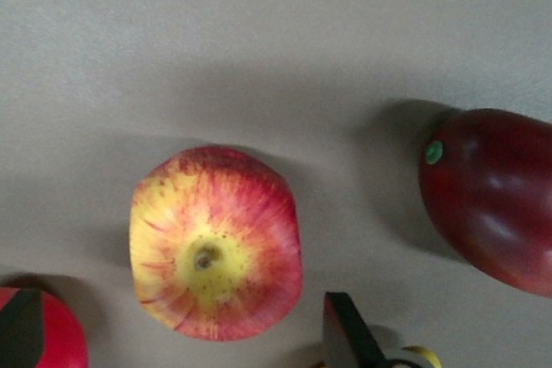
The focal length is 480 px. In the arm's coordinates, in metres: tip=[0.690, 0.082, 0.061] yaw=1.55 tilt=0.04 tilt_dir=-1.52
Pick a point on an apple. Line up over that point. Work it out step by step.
Apple: at (216, 243)
Going straight down, the gripper lands at: (183, 315)
Gap right in the picture ≈ 0.012 m
Gap up in the picture ≈ 0.025 m
Picture right, in the arm's axes = (cos(yaw), sin(yaw)) = (cos(1.55), sin(1.55)) = (0.021, 1.000)
Picture up, in the arm's axes = (-sin(yaw), cos(yaw)) = (-1.000, 0.021)
Move = gap right · picture right + gap up · picture up = 0.012 · (0.021, 1.000) + 0.025 · (-1.000, 0.021) = (-0.025, 0.013) m
Target = tip + move = (0.690, 0.082) + (-0.025, 0.013) = (0.665, 0.095) m
Length of the move = √((-0.025)² + 0.013²) = 0.028 m
Lined up before the move (within 0.02 m)? 0.028 ≥ 0.02, so no
